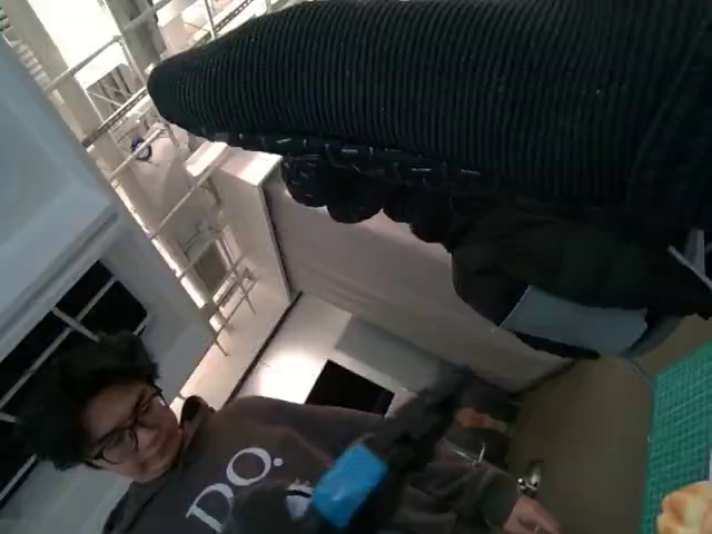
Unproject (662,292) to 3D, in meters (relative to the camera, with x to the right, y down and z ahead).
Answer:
(0.782, 0.068, 1.130)

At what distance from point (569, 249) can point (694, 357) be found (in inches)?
29.96

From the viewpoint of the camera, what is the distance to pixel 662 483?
429 mm

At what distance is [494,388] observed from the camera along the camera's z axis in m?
4.606

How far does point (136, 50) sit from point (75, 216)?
943mm

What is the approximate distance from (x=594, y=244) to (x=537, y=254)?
14.3 centimetres

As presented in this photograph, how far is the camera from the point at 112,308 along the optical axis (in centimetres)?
282.9

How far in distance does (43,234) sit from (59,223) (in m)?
0.077

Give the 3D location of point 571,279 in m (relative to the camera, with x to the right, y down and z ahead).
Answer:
(0.572, 0.038, 1.178)

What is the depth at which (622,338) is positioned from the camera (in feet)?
4.278

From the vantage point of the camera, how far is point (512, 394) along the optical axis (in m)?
4.582

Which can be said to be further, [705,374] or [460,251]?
[460,251]

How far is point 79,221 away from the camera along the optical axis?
6.524 ft

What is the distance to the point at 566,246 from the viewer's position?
1193 millimetres

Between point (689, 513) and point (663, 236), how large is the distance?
1031mm

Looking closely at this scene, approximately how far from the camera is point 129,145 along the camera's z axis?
253.2 centimetres

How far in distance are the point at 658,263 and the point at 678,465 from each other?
34.73 inches

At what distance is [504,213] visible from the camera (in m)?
1.357

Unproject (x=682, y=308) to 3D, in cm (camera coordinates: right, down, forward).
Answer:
(85.2, 11.3, 115.7)
